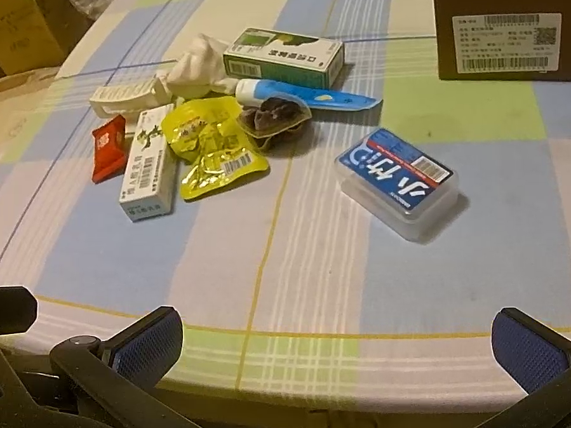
So how long's the lone plastic case seen at 399,185 in inches? A rough figure will do. Digits only. -> 3
Identify the one closer to the camera: the table seen at 466,267 or the brown box seen at 549,13. -> table
Could you estimate how far the lone plastic case seen at 399,185 is from the camera in inches? A rough figure will do. Digits only. -> 13
How wide should I open the fingers to get around the lone plastic case seen at 399,185 in inches? A rough figure will do. Digits only. -> 2
How far is the brown box seen at 549,13 from the lone plastic case seen at 399,185 in inches? A rough figure will do. Digits only. -> 8
